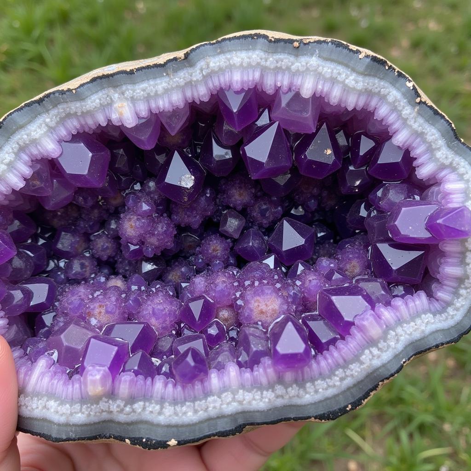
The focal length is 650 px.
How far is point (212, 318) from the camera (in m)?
0.20
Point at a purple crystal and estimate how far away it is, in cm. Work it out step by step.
Position in the image: (267, 152)
Endpoints: (260, 178), (276, 121)
Apparent span = √((276 - 260)² + (178 - 121)²) = 59 px
Real span ≈ 1.8 cm
Distance = focal length · real span / apparent span = 650 · 1.8 / 59 = 19.8 cm
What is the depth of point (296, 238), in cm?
21.4
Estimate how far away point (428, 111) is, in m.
0.19
